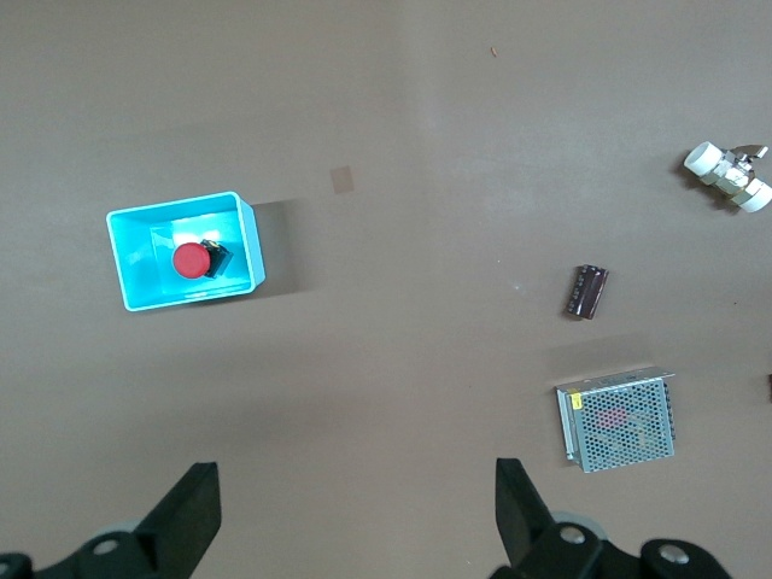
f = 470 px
Seen from my wrist camera, is the red button at (191, 258) above or below my line, and how far?
Answer: Looks like 71 millimeters up.
To center the gripper on the red button at (191, 258), go left or right?
Answer: I'd say left.
After a 200 millimeters push forward along its pointing axis, is the end effector still shy of the red button at (191, 258)?
Answer: yes
